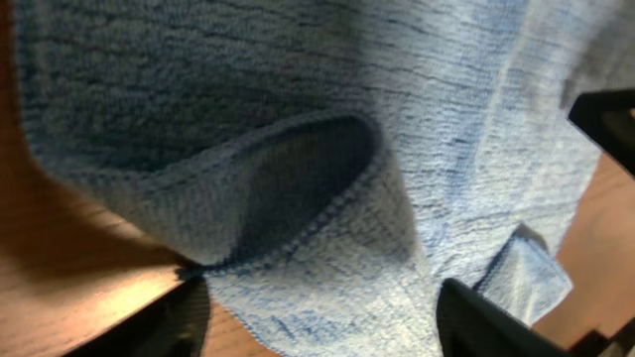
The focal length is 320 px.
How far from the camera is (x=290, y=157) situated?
0.099 m

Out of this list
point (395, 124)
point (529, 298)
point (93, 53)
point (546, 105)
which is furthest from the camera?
point (529, 298)

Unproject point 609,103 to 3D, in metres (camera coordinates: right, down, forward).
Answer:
(0.134, -0.035, 0.148)

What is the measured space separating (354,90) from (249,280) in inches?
2.74

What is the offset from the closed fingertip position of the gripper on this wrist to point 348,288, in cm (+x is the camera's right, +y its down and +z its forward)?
(1.1, 0.3, 1.5)

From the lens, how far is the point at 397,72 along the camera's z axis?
0.379ft

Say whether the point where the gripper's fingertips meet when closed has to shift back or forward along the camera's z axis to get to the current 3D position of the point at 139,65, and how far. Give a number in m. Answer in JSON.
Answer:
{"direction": "back", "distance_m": 0.020}

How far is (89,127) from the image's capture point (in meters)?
0.074

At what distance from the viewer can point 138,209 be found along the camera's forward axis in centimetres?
7.9

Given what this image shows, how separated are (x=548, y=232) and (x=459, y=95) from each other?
159 millimetres

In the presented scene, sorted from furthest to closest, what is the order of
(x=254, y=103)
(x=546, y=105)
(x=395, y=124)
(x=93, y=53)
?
(x=546, y=105), (x=395, y=124), (x=254, y=103), (x=93, y=53)

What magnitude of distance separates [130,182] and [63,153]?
0.051ft

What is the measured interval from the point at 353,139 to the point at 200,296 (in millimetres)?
67

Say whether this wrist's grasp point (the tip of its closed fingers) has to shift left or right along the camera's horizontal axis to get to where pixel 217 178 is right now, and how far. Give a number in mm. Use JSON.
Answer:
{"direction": "left", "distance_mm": 27}

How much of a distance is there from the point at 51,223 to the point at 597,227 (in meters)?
0.374

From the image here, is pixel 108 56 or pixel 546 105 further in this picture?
pixel 546 105

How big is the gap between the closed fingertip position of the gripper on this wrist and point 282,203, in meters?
0.029

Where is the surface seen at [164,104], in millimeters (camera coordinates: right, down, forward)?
(-39, -19, 81)

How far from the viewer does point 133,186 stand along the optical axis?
0.249 feet

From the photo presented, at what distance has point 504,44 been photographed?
0.454 feet

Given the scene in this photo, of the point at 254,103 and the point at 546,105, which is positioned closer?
the point at 254,103

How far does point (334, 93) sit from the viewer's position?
10.5 centimetres

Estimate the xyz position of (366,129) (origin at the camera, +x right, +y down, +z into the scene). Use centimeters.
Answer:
(1.6, -1.7, 11.1)

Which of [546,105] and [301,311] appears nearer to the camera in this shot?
[301,311]

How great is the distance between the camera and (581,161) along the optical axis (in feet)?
0.713

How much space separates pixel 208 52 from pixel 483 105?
0.393 ft

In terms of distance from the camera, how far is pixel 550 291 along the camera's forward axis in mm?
234
